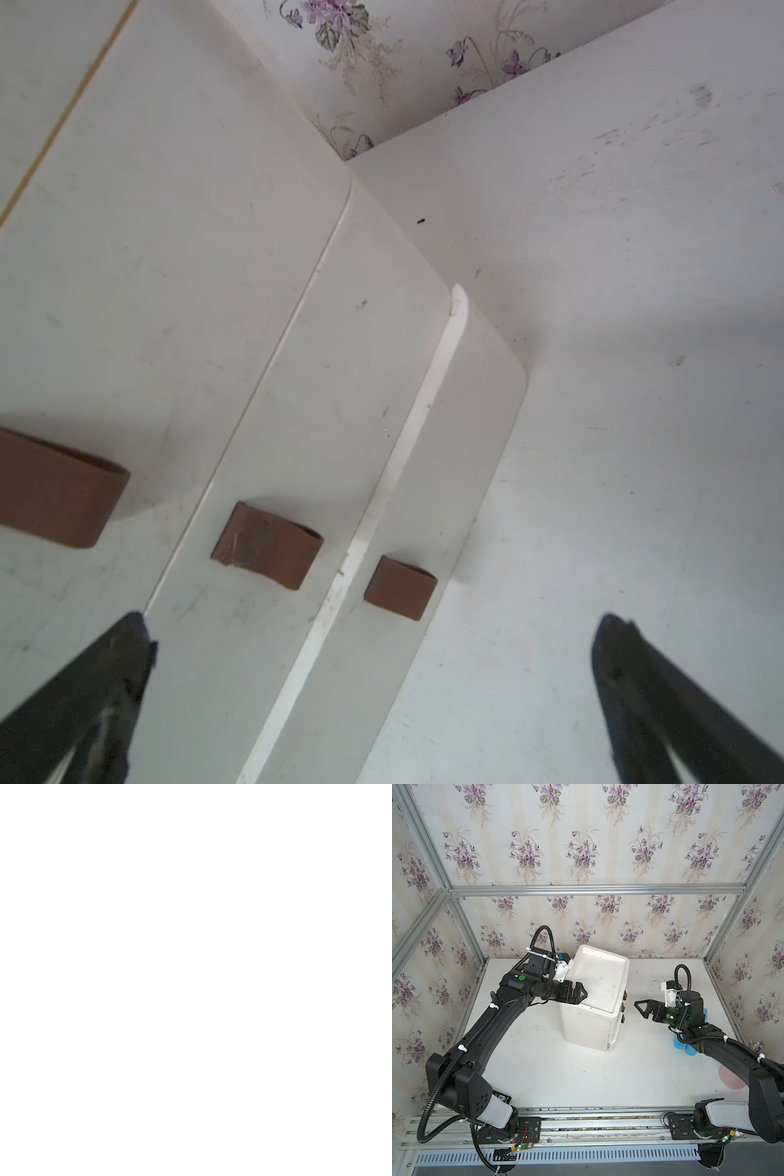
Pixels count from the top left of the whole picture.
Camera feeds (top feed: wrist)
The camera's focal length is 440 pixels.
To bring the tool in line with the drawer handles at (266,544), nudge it left.
